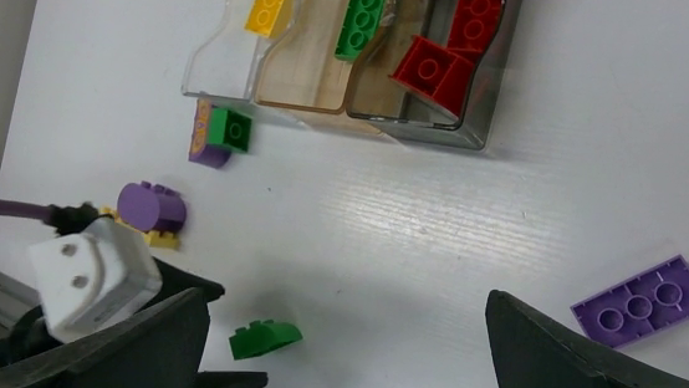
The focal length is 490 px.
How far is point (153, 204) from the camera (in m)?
0.445
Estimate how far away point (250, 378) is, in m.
0.333
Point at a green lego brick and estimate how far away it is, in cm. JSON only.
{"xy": [366, 6], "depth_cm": 37.3}
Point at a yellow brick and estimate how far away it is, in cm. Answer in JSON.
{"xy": [269, 19], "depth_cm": 40.7}
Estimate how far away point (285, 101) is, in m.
0.374
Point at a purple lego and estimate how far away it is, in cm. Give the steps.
Location: (661, 297)
Endpoints: (630, 280), (655, 333)
Span in the image = √((655 − 630)² + (333 − 280)²) = 59 px
True span ≈ 3.0 cm
Depth = focal length × true span / span in the image = 490 × 3.0 / 59 = 24.9 cm
